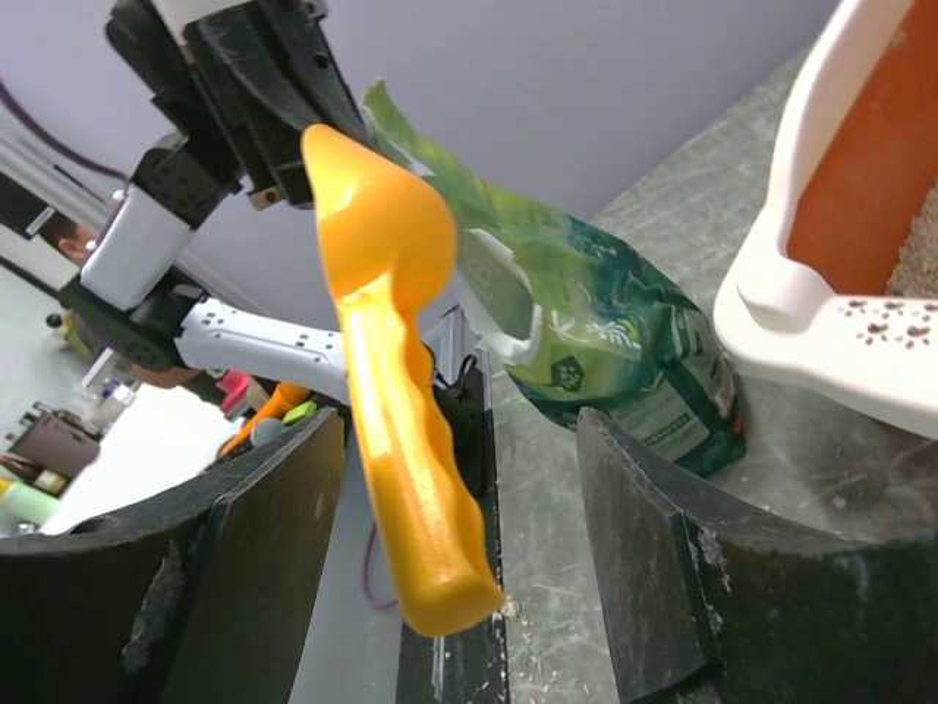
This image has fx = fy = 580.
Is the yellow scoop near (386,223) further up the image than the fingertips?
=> Yes.
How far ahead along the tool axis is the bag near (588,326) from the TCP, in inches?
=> 6.0 inches.
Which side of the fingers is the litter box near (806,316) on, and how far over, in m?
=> 0.164 meters right.
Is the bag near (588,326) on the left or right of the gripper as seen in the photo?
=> Right.
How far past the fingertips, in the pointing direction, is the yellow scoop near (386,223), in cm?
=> 8.0 centimeters.
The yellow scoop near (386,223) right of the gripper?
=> No.
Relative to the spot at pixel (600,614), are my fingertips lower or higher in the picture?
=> Higher.
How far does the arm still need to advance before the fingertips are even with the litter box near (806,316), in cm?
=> 11.2 centimeters.
